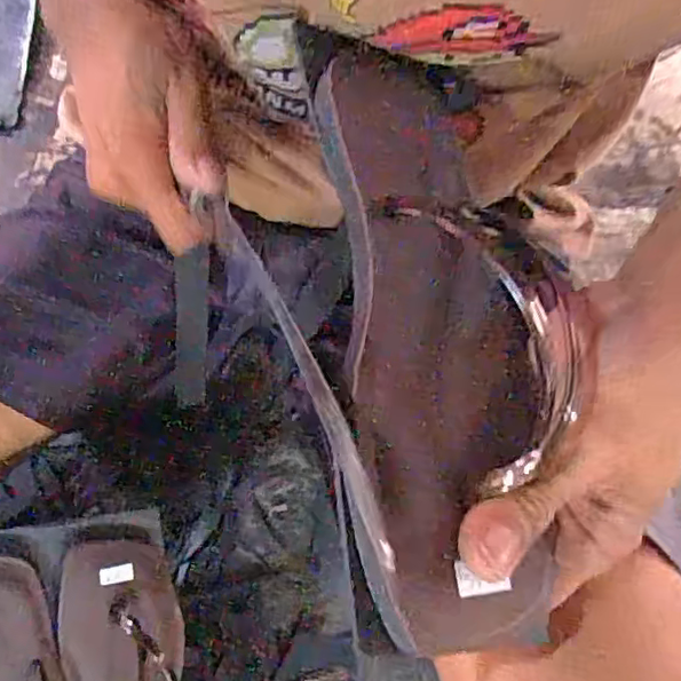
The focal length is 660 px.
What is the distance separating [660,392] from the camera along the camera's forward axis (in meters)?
0.248

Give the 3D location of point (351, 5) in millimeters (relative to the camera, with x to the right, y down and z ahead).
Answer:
(-1, -126, 289)

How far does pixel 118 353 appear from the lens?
49.3 centimetres

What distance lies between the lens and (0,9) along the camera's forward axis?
2.359 feet

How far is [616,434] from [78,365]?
0.377 meters

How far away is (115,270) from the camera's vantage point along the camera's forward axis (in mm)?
498

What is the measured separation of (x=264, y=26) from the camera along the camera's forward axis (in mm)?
325

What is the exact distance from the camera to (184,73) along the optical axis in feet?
1.146

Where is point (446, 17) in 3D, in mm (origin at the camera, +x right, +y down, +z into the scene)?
(34, -115, 281)

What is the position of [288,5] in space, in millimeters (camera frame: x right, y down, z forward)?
(-27, -136, 306)

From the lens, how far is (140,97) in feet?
1.161

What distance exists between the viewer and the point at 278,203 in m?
0.447

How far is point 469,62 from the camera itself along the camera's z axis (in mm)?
319
